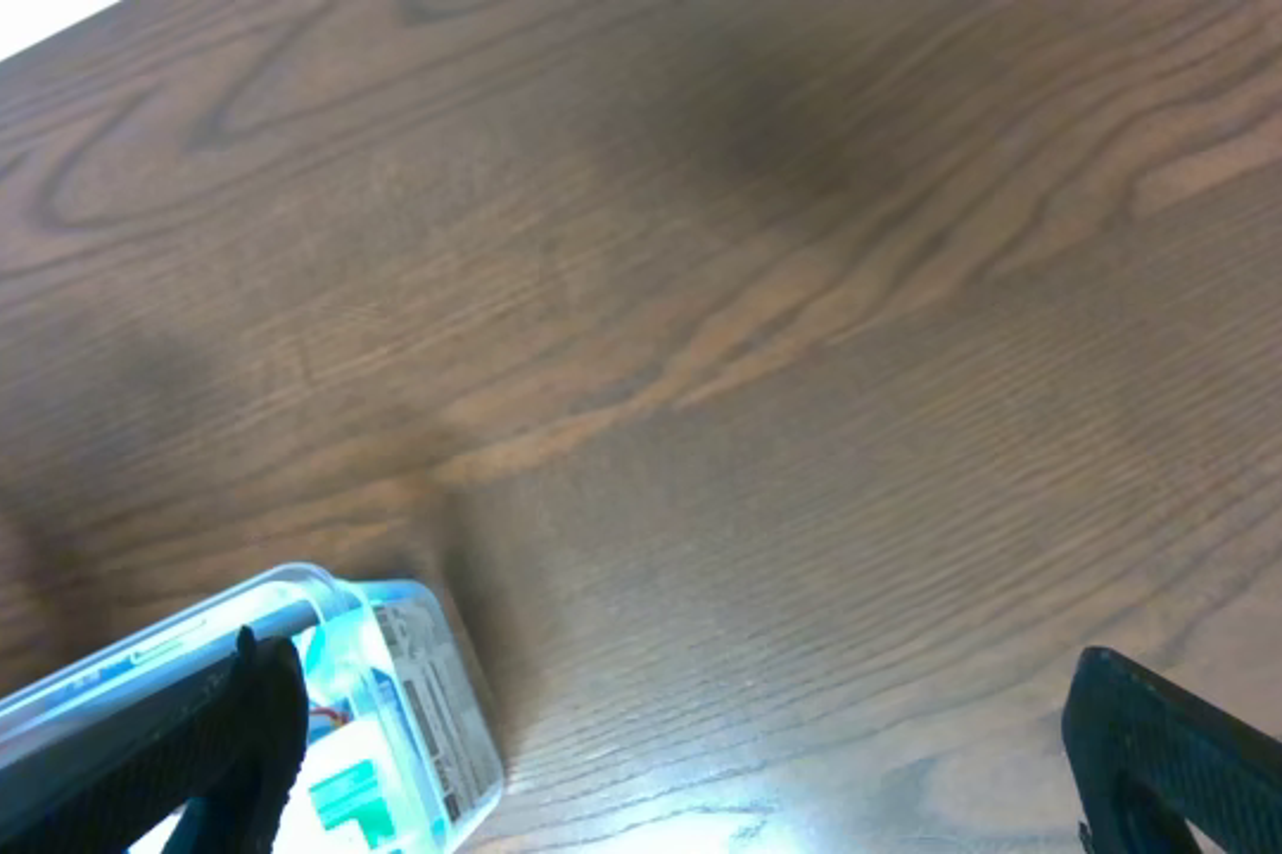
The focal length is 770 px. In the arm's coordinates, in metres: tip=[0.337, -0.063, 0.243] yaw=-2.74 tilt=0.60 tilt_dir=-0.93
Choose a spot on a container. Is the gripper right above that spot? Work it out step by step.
Container: pixel (397, 784)
Where the gripper would land: (777, 591)
Gap right in the image ≈ -0.141 m
Gap up in the image ≈ -0.071 m
Image right, in the arm's axes = (cos(yaw), sin(yaw)) = (cos(-2.74), sin(-2.74)) = (-0.920, -0.391)
Image up, in the arm's axes = (-sin(yaw), cos(yaw)) = (0.391, -0.920)
Move = gap right × image right + gap up × image up = -0.141 × (-0.920, -0.391) + (-0.071) × (0.391, -0.920) = (0.102, 0.120) m
Goal = tip + move = (0.337, -0.063) + (0.102, 0.120) = (0.439, 0.057) m
Length of the move = √(0.102² + 0.120²) = 0.157 m
Lined up (within 0.02 m)? 0.157 ≥ 0.02, so no
